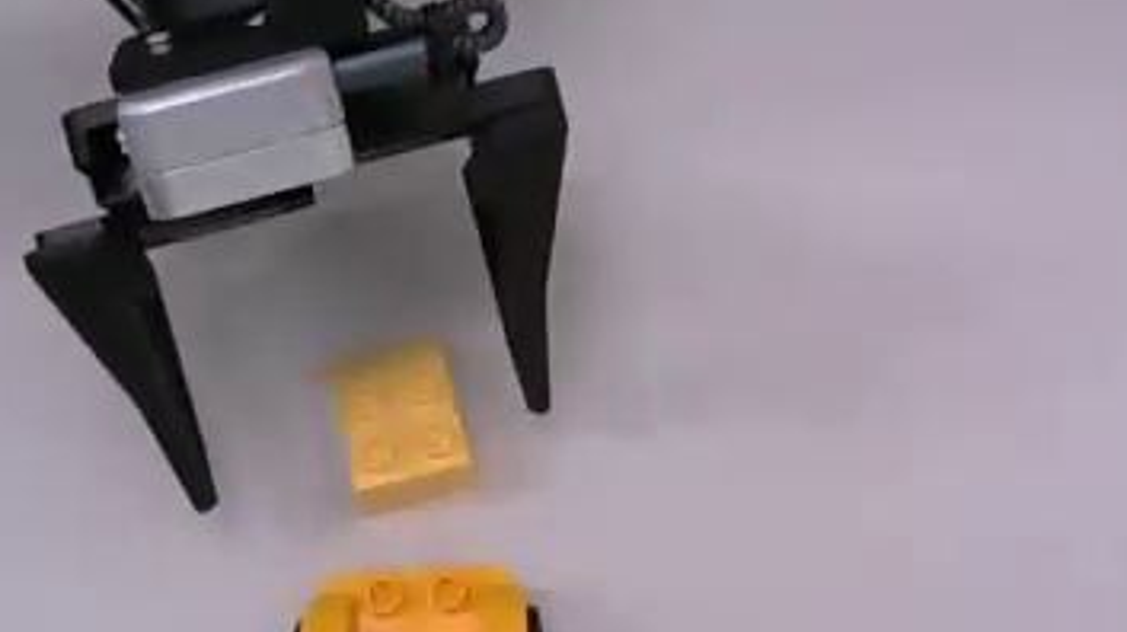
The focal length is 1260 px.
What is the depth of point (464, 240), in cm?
38.2
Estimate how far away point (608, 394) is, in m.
0.356
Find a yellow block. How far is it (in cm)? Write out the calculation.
Pixel: (400, 406)
Edge pixels: (382, 351), (420, 500)
Size in pixels = sqrt((420 - 382)^2 + (500 - 351)^2) = 154 px
True size ≈ 4.3 cm
Distance = focal length * true size / size in pixels = 1260 * 4.3 / 154 = 35.2 cm
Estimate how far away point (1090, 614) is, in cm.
31.8
